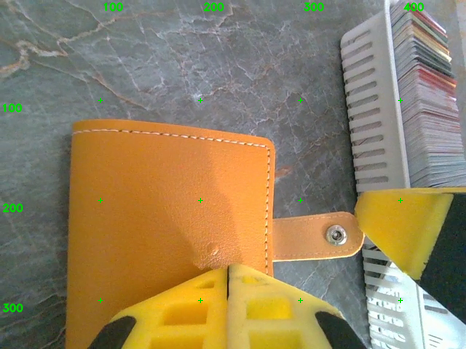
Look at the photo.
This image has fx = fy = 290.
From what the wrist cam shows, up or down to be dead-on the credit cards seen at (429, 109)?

Up

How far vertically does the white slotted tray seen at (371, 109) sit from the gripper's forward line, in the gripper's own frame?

Up 26 mm

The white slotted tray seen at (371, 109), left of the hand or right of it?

Right

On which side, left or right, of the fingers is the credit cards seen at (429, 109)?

Right

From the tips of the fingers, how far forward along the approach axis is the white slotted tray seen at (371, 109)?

Roughly 135 mm

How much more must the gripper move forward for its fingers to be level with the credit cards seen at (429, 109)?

Roughly 122 mm

